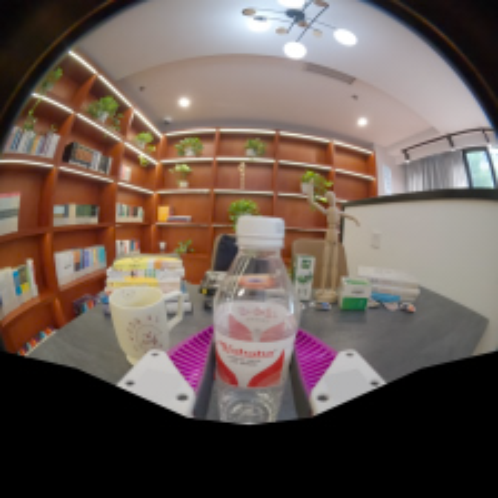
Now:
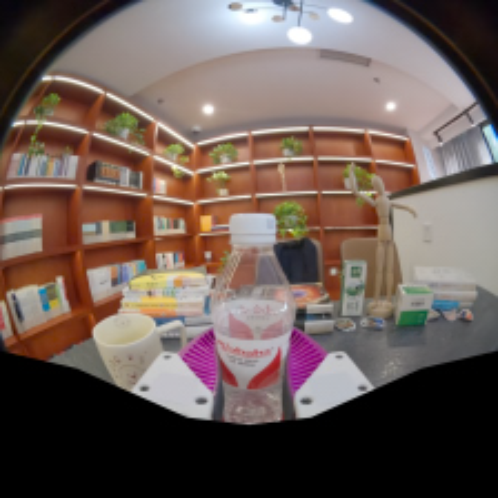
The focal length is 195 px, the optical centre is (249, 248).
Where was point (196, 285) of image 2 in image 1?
[173, 268]
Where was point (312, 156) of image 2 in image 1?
[274, 159]
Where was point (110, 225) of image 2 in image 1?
[76, 209]
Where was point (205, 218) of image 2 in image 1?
[163, 209]
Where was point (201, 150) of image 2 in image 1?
[168, 140]
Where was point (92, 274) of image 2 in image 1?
[58, 258]
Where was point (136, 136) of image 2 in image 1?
[113, 121]
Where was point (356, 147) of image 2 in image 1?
[318, 155]
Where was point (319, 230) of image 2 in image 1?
hidden
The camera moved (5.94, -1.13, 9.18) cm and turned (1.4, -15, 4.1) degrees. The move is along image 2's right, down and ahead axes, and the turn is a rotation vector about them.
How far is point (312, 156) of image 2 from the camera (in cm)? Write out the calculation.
Same point in image 1: (274, 159)
Lens distortion: too large to triangulate
Depth by eye ≈ 210.1 cm
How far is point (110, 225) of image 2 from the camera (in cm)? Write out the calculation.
Same point in image 1: (76, 209)
Lens distortion: too large to triangulate
Depth by eye ≈ 130.0 cm
